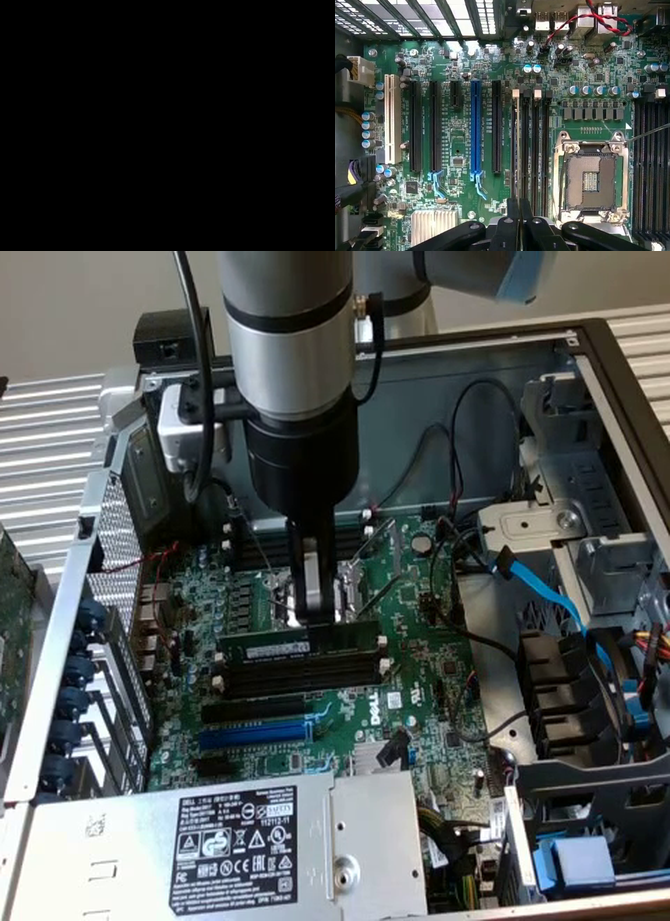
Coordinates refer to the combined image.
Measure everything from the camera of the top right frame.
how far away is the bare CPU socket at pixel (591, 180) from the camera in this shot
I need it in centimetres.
I'd estimate 20.9 cm.
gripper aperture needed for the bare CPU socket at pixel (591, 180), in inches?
Maybe 1.9 in.
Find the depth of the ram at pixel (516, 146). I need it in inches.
About 8.2 in from the camera.
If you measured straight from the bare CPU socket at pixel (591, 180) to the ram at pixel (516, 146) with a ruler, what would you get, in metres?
About 0.085 m, straight-line.
